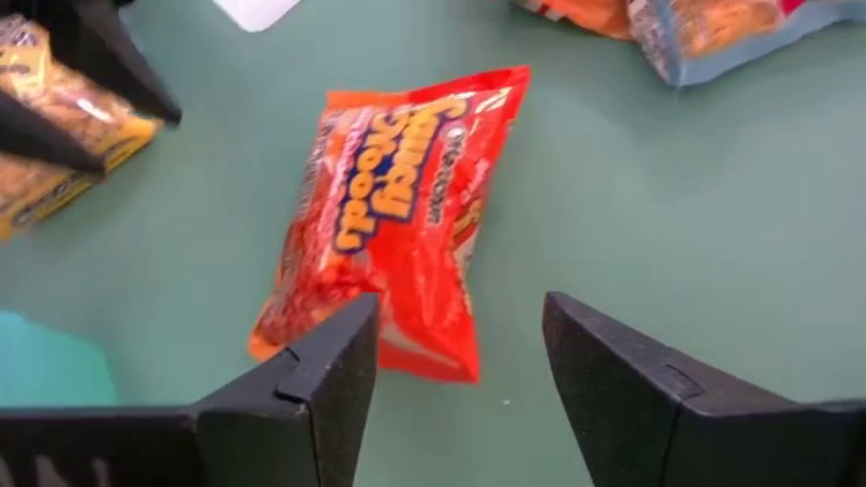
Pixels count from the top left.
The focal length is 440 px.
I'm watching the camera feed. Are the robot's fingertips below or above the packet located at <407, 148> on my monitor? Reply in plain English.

The robot's fingertips appear below the packet located at <407, 148> in the picture.

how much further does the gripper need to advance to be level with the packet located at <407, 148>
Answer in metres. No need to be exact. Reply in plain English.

Around 0.11 m to go.

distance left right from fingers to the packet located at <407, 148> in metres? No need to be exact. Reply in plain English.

Approximately 0.02 m left.

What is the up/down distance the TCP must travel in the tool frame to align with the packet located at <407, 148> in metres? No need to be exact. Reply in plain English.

About 0.03 m up.

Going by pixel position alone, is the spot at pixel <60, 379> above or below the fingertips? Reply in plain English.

The spot at pixel <60, 379> appears below the fingertips in the frame.

